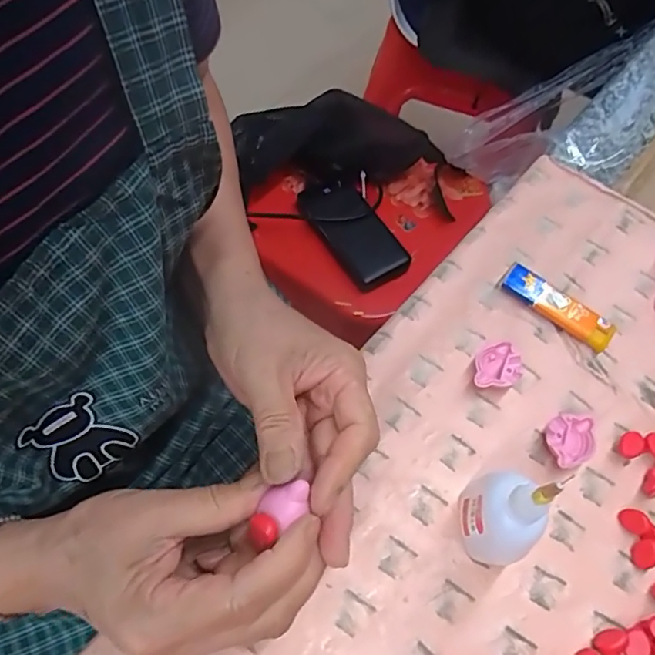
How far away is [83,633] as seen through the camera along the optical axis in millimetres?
412

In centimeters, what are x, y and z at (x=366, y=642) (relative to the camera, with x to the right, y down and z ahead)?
(2.0, 16.3, 29.1)

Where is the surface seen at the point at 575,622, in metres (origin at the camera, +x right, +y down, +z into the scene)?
(0.134, 0.159, 0.304)

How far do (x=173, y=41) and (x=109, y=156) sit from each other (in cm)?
5.4

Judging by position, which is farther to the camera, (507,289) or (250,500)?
(507,289)

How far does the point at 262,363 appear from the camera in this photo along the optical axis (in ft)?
0.922

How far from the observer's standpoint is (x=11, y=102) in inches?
7.85

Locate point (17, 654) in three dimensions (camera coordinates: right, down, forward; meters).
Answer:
(-0.221, 0.234, 0.402)

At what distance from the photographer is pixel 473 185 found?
0.776 m

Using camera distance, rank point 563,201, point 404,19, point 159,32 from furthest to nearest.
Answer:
point 404,19 > point 563,201 > point 159,32

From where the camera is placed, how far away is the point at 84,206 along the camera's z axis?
0.769 feet

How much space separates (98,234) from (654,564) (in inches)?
13.25

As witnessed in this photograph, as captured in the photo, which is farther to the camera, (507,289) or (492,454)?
(507,289)

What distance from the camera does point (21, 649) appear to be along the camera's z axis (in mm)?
404

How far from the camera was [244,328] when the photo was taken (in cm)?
29.8

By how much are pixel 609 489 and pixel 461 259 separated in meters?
0.177

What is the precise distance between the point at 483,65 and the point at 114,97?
2.530 ft

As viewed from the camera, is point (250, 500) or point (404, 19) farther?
point (404, 19)

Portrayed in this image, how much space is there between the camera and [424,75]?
40.77 inches

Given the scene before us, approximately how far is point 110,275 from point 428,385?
0.200m

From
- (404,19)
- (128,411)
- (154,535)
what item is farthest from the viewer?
(404,19)

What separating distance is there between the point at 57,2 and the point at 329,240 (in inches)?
19.89

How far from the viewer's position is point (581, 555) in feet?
1.045
